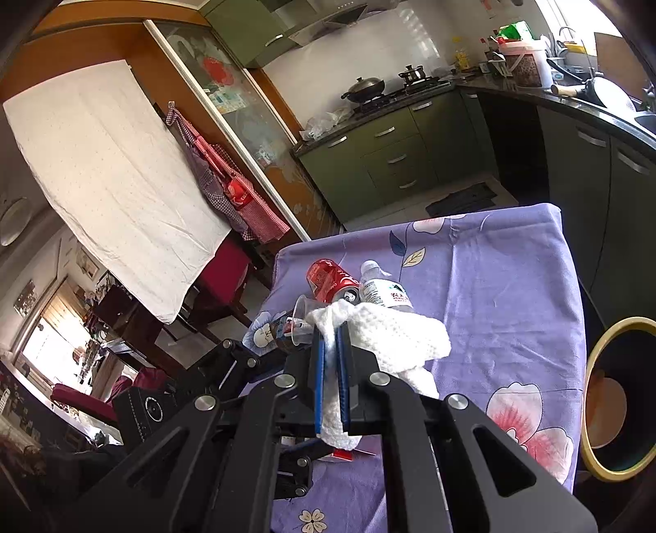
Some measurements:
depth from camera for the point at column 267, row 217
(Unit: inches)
53.4 inches.
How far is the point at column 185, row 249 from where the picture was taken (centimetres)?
107.3 centimetres.
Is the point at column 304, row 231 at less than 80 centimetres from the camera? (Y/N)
N.
